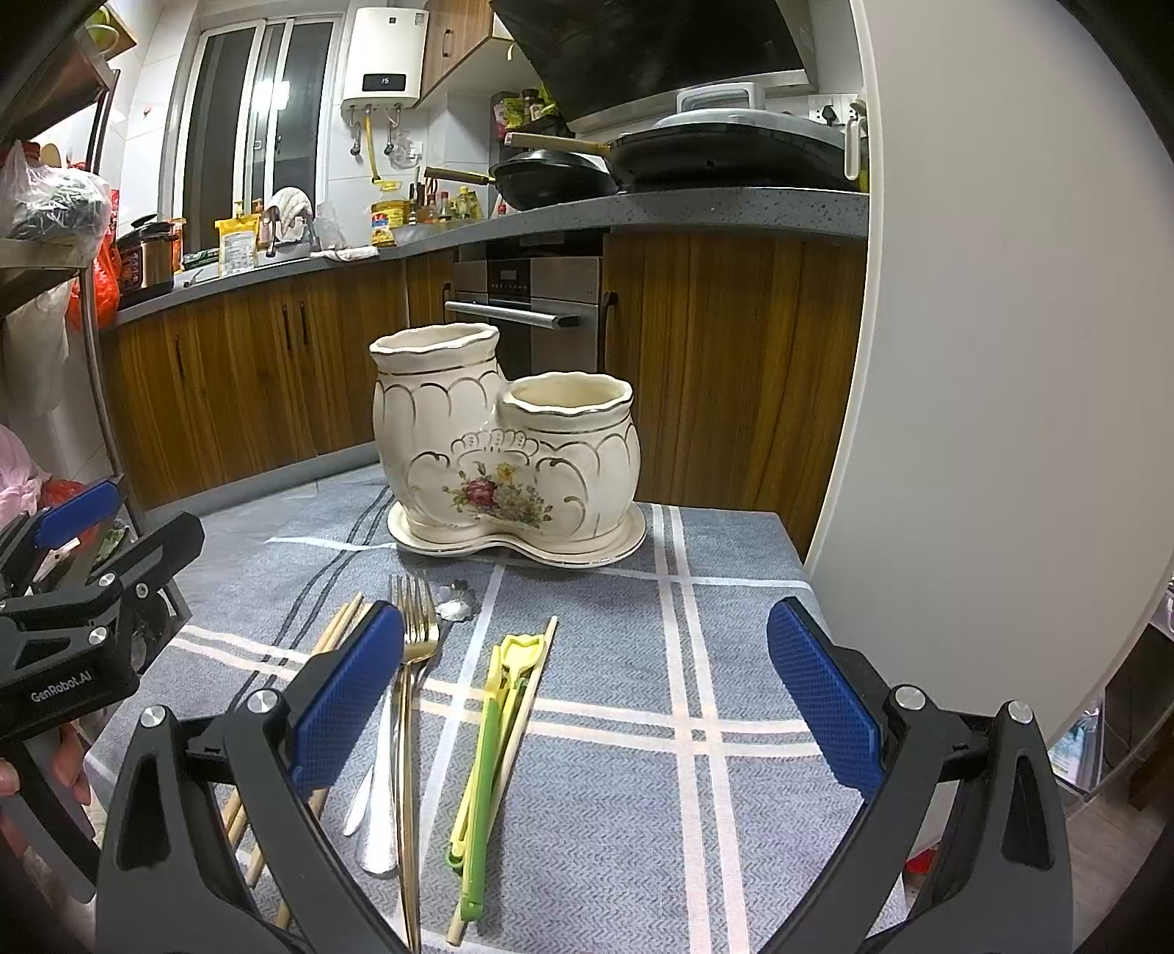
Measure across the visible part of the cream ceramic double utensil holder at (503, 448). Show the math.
True size ≈ 16.0 cm
Opposite edges: (380, 453), (638, 438)
Size in the image = √((638 − 380)² + (453 − 438)²) = 258 px
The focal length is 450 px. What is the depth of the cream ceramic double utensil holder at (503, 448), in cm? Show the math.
Distance = focal length × true size / size in the image = 450 × 16.0 / 258 = 27.9 cm
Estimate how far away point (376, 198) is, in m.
1.531
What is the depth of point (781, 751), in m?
0.173
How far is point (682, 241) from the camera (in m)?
0.482
